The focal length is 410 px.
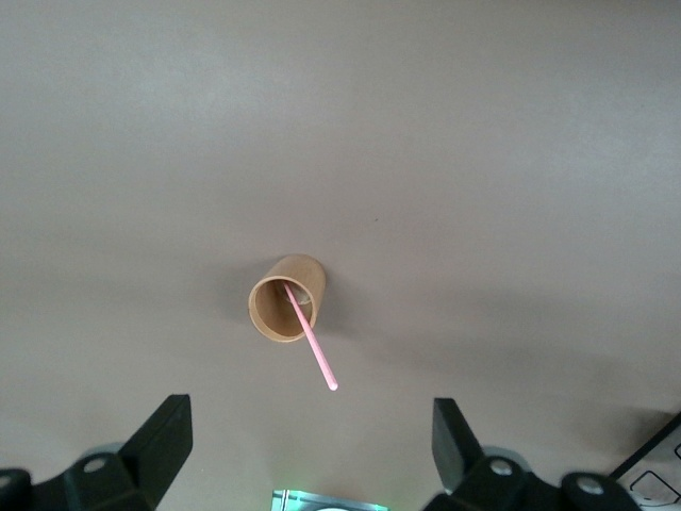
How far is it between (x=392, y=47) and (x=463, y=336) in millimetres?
415

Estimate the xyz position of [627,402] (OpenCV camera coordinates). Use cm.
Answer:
(43.5, 22.3, 62.4)

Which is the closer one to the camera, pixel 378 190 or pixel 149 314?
pixel 378 190

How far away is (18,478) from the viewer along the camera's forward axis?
0.362ft

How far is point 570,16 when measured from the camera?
0.514 meters

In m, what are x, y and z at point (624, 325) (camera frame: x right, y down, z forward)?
(0.412, 0.100, 0.598)

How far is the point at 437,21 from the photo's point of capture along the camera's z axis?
0.521 meters

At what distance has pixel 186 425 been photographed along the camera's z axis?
0.490ft

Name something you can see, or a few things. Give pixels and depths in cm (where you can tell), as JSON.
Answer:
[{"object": "tan wooden cup", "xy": [285, 299]}, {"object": "pink chopstick", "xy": [311, 339], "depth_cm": 46.1}]

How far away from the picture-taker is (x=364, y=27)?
20.71 inches

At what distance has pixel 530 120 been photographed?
1.780 ft

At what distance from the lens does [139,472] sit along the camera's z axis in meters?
0.114

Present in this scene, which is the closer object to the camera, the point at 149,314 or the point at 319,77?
the point at 319,77

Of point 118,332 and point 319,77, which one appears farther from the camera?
point 118,332

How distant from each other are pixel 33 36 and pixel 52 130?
119mm

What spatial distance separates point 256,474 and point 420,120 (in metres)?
0.610

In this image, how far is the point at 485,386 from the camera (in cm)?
62.8

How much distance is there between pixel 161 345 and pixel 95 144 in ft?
1.013
